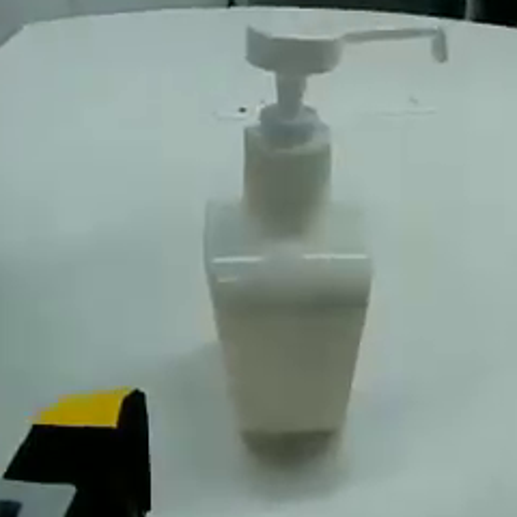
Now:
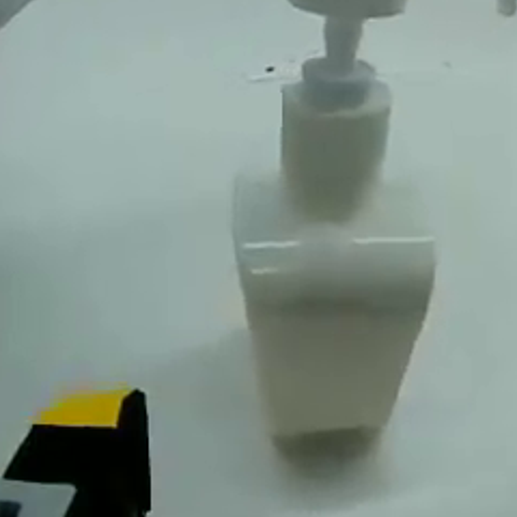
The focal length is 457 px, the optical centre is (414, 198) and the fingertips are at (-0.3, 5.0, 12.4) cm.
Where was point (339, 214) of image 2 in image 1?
[292, 234]
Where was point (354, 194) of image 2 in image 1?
[304, 218]
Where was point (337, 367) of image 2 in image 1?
[295, 365]
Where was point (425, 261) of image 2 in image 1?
[363, 275]
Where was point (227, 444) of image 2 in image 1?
[202, 441]
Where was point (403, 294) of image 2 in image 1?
[346, 303]
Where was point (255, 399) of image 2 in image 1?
[226, 400]
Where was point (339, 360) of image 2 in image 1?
[296, 359]
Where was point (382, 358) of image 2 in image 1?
[333, 362]
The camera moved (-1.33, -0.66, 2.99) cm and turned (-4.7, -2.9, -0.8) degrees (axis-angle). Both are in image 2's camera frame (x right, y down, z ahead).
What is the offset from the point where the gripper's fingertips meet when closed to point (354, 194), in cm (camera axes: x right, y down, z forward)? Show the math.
In image 1: (304, 218)
Lens distortion: too large to triangulate
Depth by eye ≈ 13.1 cm
Right of the camera = (x - centre x) * depth / focal length = (354 - 414) * 13.1 / 457 = -1.7 cm
Down from the camera = (y - centre y) * depth / focal length = (194 - 198) * 13.1 / 457 = -0.1 cm
Offset = (right, down, depth) - fingertips = (-1.7, -0.1, 13.1) - (-0.3, 5.0, 12.4) = (-1.4, -5.1, 0.7) cm
Between the fingers? no
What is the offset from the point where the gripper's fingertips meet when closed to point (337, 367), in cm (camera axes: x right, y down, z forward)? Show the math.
In image 1: (295, 365)
Lens distortion: large, but it mostly cancels out here
Corrected for the turn = (295, 365) rotated by (4.7, 2.9, 0.8) degrees = (320, 321)
Disparity in y = 321 - 367 = -46 px
Pixels from centre = 321 - 198 = 123 px
Depth = (focal length * move down - pixels from centre * move ahead) / disparity = (457 * (-0.66) - 123 * 2.99) / (-46) = (-301.62 - 367.77) / (-46) = -669.39 / (-46) = 14.6 cm
Right of the camera ≈ -2.6 cm
Down from the camera ≈ 5.7 cm
Offset = (right, down, depth) - fingertips = (-2.6, 5.7, 14.6) - (-0.3, 5.0, 12.4) = (-2.3, 0.7, 2.2) cm
Between the fingers? no
